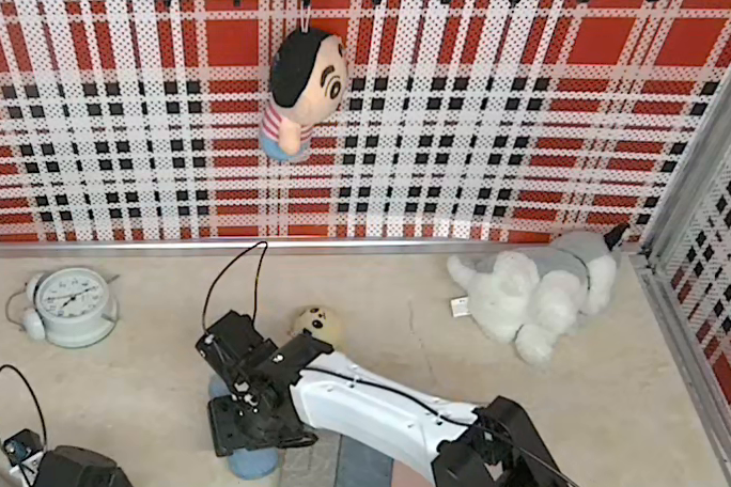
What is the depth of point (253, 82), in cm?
106.0
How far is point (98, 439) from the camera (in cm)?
102.4
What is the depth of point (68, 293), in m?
1.129
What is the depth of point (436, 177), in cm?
121.1
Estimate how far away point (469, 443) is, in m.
0.621
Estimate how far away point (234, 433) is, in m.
0.909
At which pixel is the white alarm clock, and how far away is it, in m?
(59, 305), 1.110 m
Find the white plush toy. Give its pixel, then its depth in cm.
(530, 299), 105.7 cm
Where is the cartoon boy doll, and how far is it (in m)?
(308, 63), 0.921 m
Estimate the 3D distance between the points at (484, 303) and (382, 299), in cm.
15.5
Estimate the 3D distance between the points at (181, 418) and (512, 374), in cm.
46.5
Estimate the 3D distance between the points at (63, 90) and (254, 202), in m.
0.341
